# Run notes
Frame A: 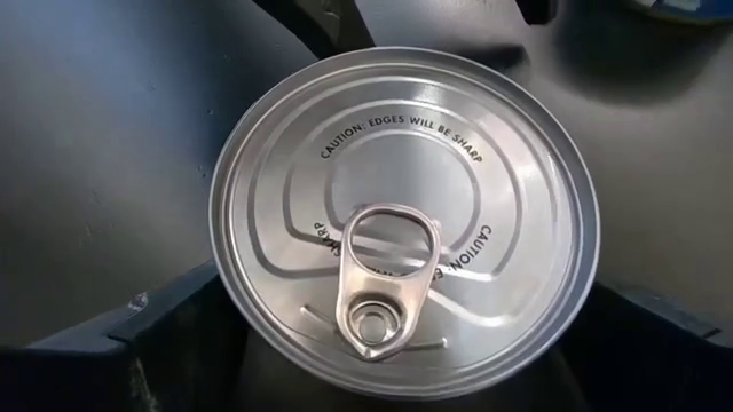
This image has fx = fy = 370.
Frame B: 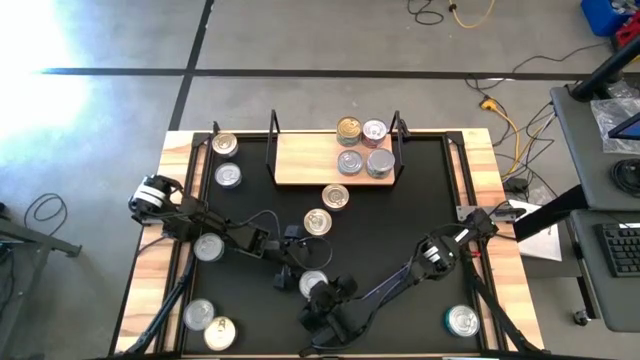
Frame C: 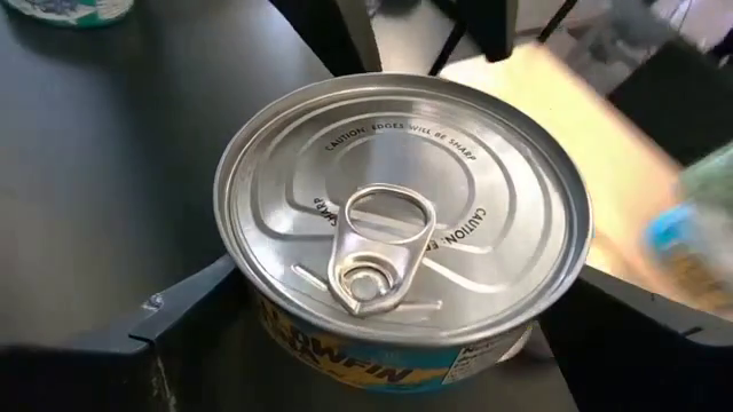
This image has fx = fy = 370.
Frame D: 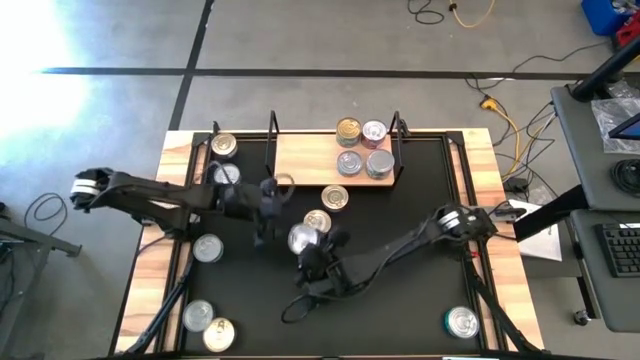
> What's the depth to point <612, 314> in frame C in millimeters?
Roughly 72 millimeters
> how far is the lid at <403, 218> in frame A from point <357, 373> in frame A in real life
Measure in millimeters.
Roughly 36 millimeters
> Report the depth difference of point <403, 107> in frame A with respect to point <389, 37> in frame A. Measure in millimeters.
Roughly -32 millimeters
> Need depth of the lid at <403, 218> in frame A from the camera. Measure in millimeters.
Roughly 88 millimeters
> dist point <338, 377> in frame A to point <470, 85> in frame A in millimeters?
Roughly 77 millimeters
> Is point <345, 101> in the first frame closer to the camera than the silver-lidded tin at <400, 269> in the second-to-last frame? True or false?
False
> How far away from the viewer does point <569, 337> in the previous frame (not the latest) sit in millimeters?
Roughly 85 millimeters
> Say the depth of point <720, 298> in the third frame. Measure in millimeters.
Roughly 253 millimeters
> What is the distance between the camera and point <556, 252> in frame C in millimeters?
Roughly 78 millimeters
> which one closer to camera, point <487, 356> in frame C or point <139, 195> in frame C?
Point <487, 356> in frame C
